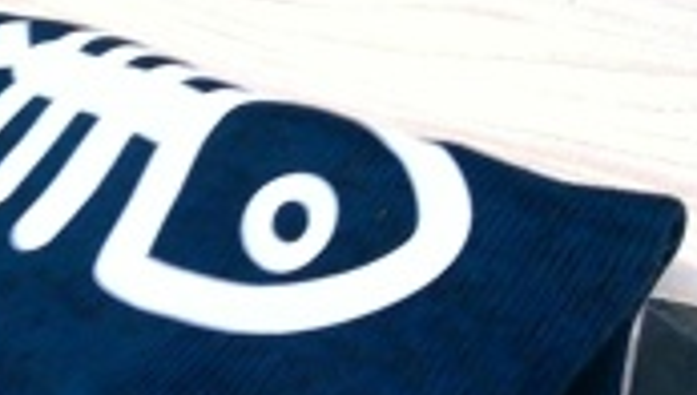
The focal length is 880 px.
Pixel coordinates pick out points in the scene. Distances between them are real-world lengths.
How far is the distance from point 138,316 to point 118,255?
1.5 centimetres

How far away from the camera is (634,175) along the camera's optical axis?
0.240 metres

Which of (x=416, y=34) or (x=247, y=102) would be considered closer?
(x=247, y=102)

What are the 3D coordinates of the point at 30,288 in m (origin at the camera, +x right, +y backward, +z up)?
(-0.069, -0.181, -0.019)

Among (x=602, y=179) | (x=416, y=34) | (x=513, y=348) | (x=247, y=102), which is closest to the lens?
(x=513, y=348)

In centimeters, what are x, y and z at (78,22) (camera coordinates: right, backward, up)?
(-9.9, -31.4, 6.4)

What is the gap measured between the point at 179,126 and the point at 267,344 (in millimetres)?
55

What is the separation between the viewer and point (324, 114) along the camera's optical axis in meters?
0.192

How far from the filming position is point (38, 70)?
0.720ft

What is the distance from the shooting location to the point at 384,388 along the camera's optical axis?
0.519 ft

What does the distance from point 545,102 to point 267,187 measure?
109 millimetres

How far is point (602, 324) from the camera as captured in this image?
164mm

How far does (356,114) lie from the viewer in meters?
0.266

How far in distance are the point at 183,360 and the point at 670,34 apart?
18.2 centimetres

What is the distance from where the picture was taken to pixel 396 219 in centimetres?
17.4

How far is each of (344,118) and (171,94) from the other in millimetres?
40

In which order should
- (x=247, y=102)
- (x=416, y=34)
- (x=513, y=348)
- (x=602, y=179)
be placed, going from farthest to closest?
(x=416, y=34)
(x=602, y=179)
(x=247, y=102)
(x=513, y=348)

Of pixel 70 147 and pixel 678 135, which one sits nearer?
pixel 70 147

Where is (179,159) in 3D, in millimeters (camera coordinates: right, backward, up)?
(-37, -188, 8)

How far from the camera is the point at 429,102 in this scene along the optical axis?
0.874 feet

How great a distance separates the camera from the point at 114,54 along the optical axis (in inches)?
8.50

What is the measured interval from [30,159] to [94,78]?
0.026m
